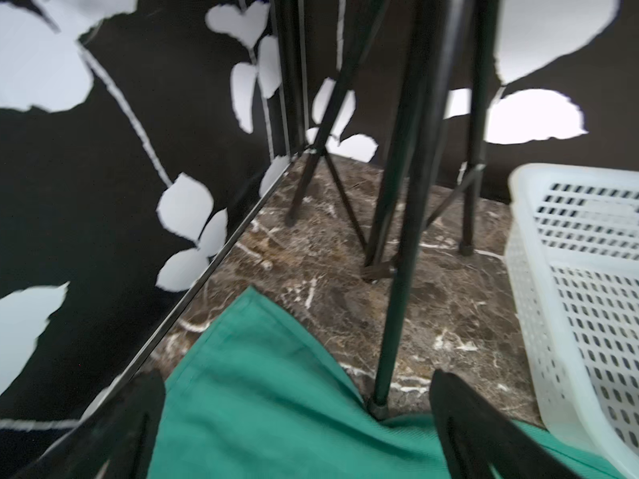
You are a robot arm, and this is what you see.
Query: Please tell me whether point (207, 41) or point (453, 381) is farther from the camera.
Result: point (207, 41)
Query: How far is point (592, 48) from where the picture was taken (meters)? Roughly is fine. Number only.
Result: 0.30
Query: Is the gap between the camera and point (288, 317) smaller than 0.2 m?
Result: No.
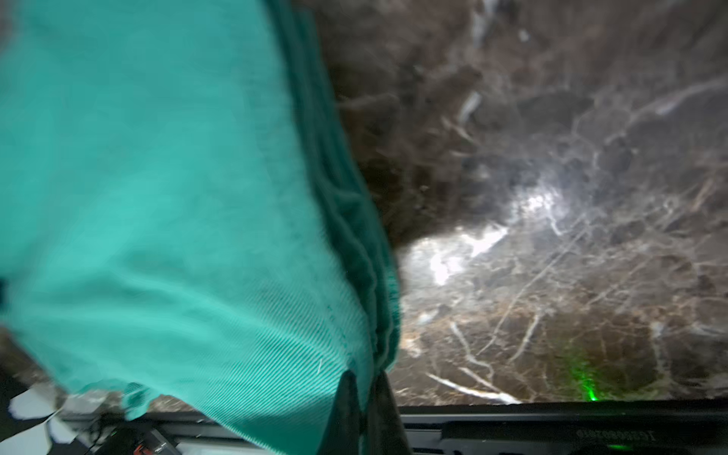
Query: Please tell me whether point (480, 168) or point (644, 405) is farther from the camera.
Result: point (644, 405)
Query: How far is point (390, 19) from where the picture was taken (meters)? Roughly is fine. Number only.
Result: 0.10
Query: Is the gap between the camera and point (442, 292) smaller than 0.1 m?
Result: No.
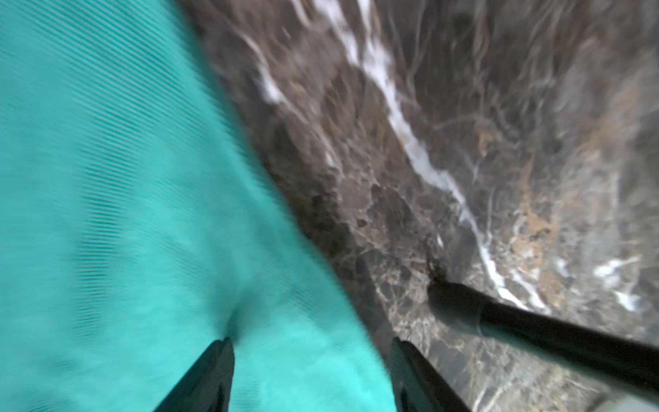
Query: Please tell me whether point (548, 402) or point (361, 369) is farther from the camera.
Result: point (548, 402)
Query: How far is point (465, 57) from where the picture was taken (meters)? Roughly is fine. Number only.
Result: 0.10
Query: Is the gap between the camera and point (209, 268) smaller than 0.23 m?
Result: Yes.
